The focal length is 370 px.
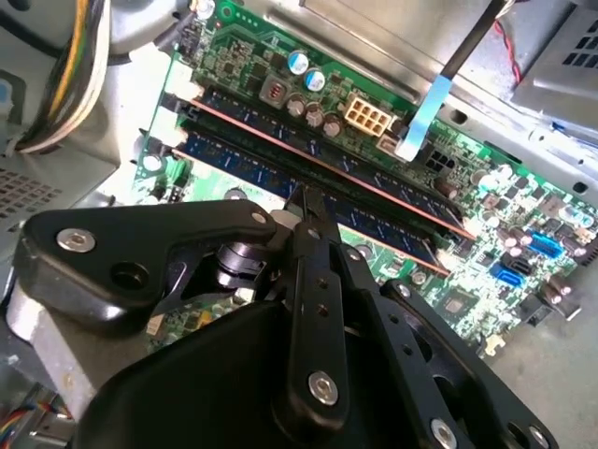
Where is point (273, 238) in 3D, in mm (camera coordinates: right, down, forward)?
(-8, 5, 114)

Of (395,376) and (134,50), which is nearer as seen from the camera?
(395,376)

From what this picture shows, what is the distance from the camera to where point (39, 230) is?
0.219 feet

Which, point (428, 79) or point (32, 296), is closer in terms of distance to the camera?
point (32, 296)

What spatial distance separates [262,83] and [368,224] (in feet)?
0.261

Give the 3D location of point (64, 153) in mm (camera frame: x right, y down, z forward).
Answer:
(-110, -33, 172)

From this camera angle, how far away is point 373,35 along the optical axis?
0.168 meters

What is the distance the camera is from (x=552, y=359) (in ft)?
0.689

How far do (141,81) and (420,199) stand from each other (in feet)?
0.458

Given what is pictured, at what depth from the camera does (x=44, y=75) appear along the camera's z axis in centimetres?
16.5

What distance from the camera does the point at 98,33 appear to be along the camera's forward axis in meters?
0.152

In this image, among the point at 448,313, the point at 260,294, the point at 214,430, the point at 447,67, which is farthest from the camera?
the point at 448,313

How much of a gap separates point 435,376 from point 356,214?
0.090m

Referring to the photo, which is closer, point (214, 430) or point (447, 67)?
point (214, 430)

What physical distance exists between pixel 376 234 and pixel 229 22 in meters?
0.111

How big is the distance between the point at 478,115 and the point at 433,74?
32mm

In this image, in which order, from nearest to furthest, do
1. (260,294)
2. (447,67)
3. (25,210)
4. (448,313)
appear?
(260,294) < (25,210) < (447,67) < (448,313)

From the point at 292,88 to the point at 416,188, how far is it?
0.252 feet

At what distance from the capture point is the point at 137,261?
72mm

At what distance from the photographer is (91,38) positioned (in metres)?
0.152

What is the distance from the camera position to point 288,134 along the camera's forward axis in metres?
0.154

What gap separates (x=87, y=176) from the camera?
166 millimetres

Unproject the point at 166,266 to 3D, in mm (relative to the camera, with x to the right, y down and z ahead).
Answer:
(-27, 9, 76)
